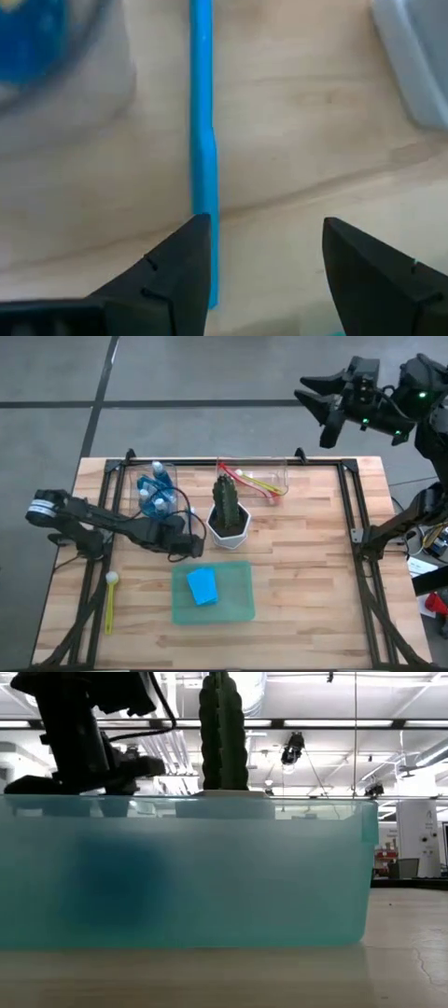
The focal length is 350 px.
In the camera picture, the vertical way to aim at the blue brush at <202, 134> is up.
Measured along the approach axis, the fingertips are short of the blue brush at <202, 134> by 0.053m.
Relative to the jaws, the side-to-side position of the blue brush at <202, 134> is 0.027m left.
